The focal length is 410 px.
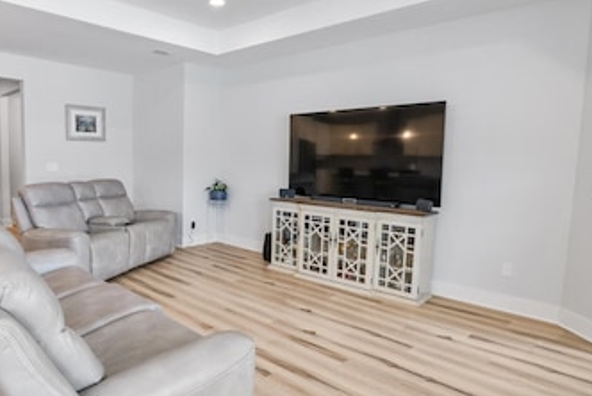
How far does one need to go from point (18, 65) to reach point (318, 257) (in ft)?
14.3

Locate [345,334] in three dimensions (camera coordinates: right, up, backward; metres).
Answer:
(0.30, -0.99, -3.05)

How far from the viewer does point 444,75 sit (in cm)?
396

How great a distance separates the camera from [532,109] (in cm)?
361

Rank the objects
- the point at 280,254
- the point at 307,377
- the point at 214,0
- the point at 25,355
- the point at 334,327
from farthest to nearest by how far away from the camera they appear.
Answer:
the point at 280,254
the point at 214,0
the point at 334,327
the point at 307,377
the point at 25,355

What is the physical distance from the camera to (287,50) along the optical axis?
469cm

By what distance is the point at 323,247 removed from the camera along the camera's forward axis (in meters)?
4.27

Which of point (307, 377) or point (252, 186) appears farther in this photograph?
point (252, 186)

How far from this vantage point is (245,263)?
4785 mm

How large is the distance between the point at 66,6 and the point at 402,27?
305 centimetres

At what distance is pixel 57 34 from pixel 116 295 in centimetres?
304

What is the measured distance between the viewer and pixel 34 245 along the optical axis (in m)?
3.46

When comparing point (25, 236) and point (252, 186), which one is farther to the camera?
point (252, 186)

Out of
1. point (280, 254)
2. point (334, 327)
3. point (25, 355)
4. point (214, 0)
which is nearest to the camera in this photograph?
point (25, 355)

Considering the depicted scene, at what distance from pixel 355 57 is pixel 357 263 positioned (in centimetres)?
213

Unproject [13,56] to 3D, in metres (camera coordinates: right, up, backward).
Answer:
(-3.56, 1.77, -4.50)

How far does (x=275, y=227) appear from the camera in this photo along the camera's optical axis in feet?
15.1

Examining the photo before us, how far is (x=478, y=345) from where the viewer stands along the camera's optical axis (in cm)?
307

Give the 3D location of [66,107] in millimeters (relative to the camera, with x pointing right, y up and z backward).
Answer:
(-3213, 1243, -5131)

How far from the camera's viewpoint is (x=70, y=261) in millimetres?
2635

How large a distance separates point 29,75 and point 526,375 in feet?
19.1

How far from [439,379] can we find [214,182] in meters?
3.90
